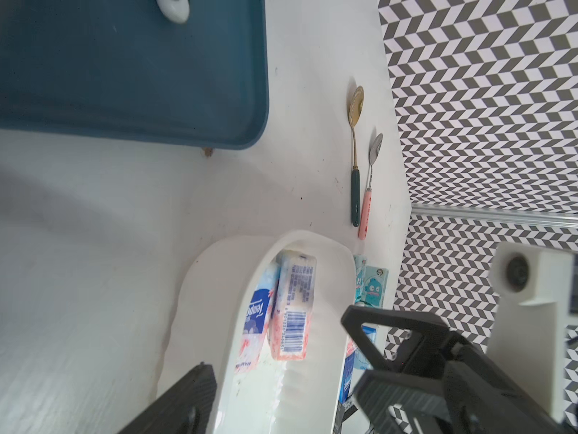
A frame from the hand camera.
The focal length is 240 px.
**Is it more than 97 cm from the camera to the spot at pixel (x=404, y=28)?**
no

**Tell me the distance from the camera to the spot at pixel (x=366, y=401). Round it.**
Its depth is about 11 cm.

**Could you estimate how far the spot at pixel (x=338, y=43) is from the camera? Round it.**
It's 31 cm away.

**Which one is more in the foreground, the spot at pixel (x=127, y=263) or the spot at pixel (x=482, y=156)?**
The spot at pixel (x=127, y=263) is closest.

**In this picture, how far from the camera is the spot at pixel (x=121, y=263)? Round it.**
Close to 14 cm.

